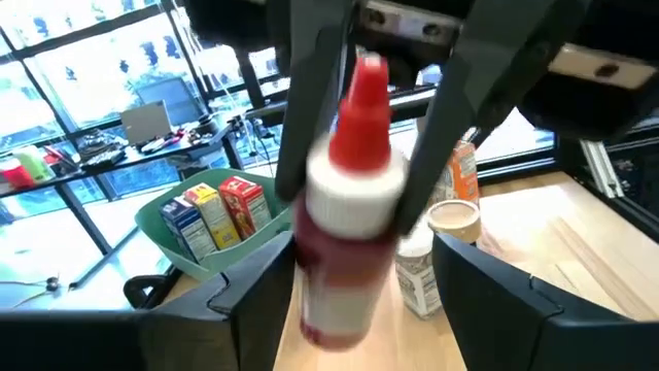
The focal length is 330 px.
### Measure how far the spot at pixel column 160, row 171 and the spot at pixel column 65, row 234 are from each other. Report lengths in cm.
107.9 cm

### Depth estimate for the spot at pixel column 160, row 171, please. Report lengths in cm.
355.2 cm

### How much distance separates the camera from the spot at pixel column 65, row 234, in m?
3.304 m

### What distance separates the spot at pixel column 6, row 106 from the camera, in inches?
126.6 in

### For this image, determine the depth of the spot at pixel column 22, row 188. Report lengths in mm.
2008 mm

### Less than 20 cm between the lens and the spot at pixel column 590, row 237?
No

